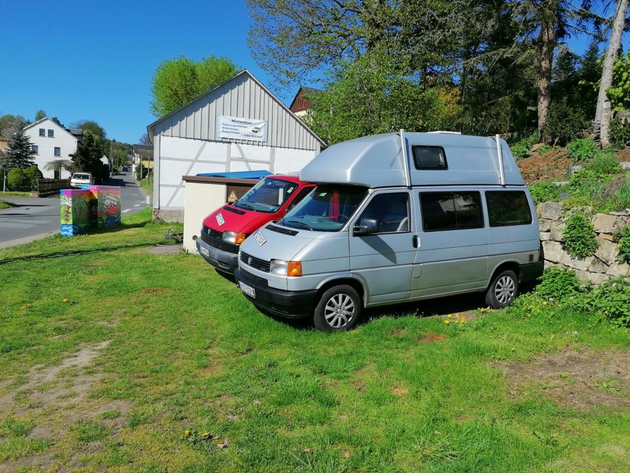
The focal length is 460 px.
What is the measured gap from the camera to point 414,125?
15875 mm

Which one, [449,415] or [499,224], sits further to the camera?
[499,224]

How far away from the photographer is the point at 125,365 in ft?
15.7

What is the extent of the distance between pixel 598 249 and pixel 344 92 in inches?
402

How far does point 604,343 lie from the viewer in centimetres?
518

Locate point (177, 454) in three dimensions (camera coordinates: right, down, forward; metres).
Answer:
(-0.95, 1.50, 3.19)

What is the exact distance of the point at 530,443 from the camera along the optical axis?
131 inches

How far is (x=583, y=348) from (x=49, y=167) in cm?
6559

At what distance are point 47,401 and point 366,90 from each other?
524 inches

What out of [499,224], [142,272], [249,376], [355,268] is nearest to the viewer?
[249,376]

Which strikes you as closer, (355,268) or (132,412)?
(132,412)

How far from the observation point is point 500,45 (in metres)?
20.1

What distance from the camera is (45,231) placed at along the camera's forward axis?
16031 mm

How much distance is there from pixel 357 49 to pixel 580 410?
21.1 meters

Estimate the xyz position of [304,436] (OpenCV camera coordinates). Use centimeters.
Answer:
(-8, 148, 343)

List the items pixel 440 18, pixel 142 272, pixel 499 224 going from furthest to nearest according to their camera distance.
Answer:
pixel 440 18, pixel 142 272, pixel 499 224

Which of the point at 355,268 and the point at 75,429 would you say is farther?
the point at 355,268

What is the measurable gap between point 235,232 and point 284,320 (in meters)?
2.40

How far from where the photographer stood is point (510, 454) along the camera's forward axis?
3.18m

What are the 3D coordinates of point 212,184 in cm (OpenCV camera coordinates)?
(-237, -120, 1066)

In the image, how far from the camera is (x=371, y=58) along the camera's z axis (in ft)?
53.4

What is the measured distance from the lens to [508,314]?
253 inches

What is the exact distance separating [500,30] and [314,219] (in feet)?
56.9
